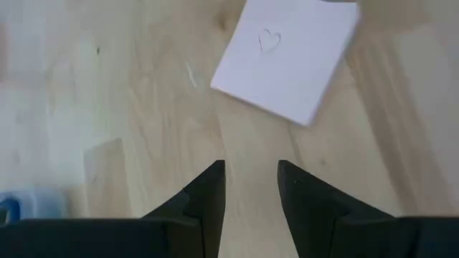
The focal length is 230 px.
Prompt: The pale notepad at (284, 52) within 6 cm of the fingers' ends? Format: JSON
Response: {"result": false}

